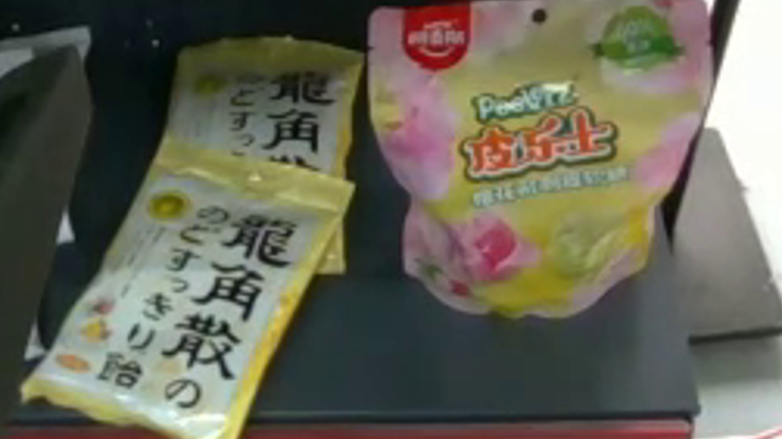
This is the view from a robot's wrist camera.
Question: Please report the distance between the lens and the yellow bag near (160, 353).
[a] 57 centimetres
[b] 14 centimetres
[c] 28 centimetres
[d] 117 centimetres
Answer: [a]

Question: How long is the yellow bag near (160, 353), measured along its longest visible side?
[a] 12 centimetres
[b] 18 centimetres
[c] 28 centimetres
Answer: [b]

